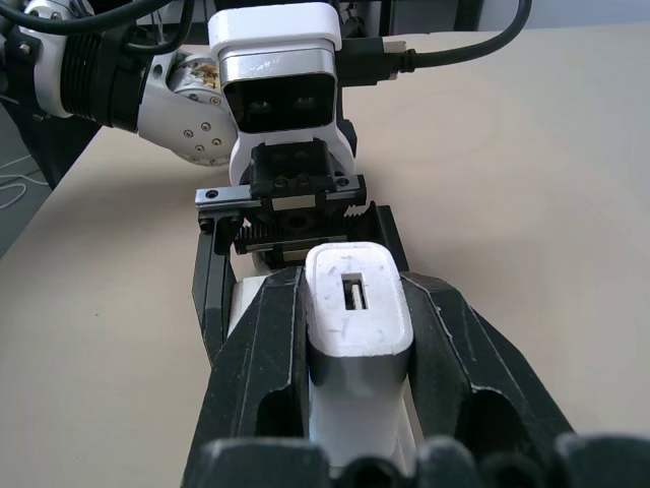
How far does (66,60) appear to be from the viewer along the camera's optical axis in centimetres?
21.9

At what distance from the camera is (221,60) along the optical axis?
13.4cm

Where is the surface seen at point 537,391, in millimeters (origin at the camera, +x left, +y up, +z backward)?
(-33, -23, -61)

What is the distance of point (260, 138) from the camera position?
16.5cm

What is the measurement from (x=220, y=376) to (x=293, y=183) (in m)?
0.105

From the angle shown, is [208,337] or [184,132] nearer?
[208,337]

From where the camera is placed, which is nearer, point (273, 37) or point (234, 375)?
point (234, 375)

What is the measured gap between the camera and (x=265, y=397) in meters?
0.059

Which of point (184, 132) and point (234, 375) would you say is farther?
point (184, 132)

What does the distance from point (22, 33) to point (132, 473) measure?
22.0cm

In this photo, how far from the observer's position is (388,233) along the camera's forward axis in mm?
162

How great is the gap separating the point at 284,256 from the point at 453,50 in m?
0.120

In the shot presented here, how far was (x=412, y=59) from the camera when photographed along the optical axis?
0.527 feet

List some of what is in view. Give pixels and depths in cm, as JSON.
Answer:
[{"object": "charger", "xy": [358, 315], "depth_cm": 8.5}]

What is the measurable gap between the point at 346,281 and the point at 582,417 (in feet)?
0.412

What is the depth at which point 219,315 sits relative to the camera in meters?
0.138

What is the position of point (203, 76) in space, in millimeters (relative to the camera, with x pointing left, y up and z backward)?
(71, 101, -244)

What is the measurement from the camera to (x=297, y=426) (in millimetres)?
63
